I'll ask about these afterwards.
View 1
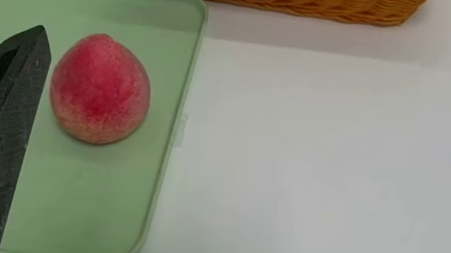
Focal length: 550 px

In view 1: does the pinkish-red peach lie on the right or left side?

left

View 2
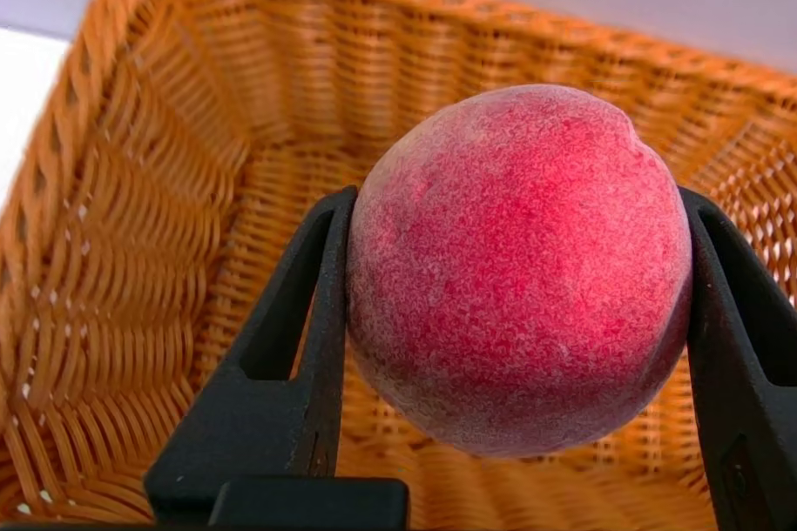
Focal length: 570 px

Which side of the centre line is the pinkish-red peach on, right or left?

right

